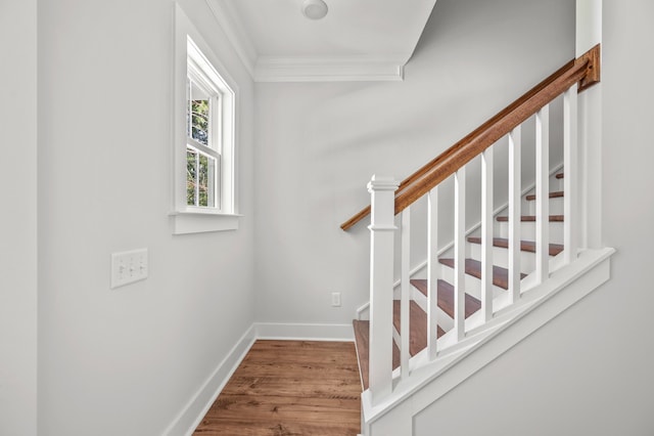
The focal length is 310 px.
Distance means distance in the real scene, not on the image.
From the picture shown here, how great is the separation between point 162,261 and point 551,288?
1552mm

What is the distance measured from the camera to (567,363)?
122 centimetres

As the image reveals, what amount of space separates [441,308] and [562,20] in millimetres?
2584

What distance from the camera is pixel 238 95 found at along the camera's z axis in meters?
2.18

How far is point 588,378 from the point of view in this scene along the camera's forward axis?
4.01 ft

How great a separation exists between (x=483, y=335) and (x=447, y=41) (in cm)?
233

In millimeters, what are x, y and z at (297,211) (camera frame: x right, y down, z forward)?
(-243, -55, 2604)

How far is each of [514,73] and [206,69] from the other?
235 centimetres

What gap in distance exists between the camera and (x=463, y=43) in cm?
254

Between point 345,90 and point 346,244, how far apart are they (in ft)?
4.14

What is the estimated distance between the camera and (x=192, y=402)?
4.92ft

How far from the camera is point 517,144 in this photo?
1229 millimetres

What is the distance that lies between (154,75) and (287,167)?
1.44 m

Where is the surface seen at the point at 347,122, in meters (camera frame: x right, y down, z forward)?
(0.17, -0.79, 2.57)

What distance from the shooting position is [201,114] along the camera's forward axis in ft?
6.66

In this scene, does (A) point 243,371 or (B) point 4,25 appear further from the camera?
(A) point 243,371

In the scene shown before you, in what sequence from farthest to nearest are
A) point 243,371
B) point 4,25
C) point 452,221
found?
point 452,221, point 243,371, point 4,25

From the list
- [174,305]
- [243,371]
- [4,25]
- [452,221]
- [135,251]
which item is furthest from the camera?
[452,221]

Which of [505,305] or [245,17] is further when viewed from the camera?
[245,17]

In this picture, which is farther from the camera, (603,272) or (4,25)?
(603,272)

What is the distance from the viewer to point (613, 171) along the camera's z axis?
1243 millimetres

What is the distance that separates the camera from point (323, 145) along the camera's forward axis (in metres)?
2.58

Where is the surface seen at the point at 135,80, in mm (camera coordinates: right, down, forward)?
(-671, -482, 1094)
